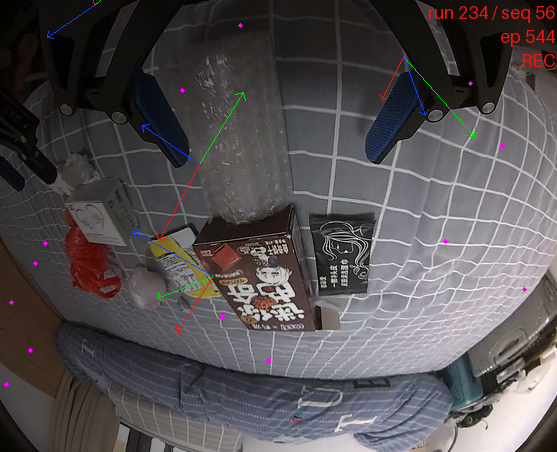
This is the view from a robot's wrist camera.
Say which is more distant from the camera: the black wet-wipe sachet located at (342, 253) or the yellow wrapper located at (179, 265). The yellow wrapper
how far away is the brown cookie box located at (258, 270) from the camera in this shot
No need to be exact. About 19 cm
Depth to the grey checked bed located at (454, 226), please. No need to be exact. About 19 cm
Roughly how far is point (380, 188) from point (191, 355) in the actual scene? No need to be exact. About 73 cm
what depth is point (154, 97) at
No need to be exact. About 7 cm
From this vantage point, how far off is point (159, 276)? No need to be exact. About 27 cm
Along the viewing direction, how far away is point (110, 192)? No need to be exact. About 18 cm
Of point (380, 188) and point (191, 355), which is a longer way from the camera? Point (191, 355)
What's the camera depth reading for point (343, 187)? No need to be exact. About 18 cm
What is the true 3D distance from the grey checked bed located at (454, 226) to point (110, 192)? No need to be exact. About 37 cm
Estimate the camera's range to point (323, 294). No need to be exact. About 26 cm
